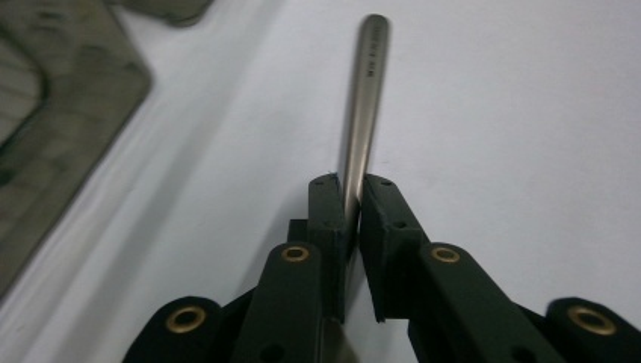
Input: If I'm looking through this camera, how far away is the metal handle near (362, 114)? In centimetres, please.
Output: ~12.8 cm
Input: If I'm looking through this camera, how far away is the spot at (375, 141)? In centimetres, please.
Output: ~12.6 cm
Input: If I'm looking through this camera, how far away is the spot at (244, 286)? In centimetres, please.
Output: ~10.3 cm
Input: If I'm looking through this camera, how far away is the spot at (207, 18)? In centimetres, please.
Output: ~14.6 cm
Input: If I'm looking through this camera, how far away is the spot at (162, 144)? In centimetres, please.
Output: ~12.1 cm
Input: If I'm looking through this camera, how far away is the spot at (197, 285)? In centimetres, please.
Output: ~10.3 cm
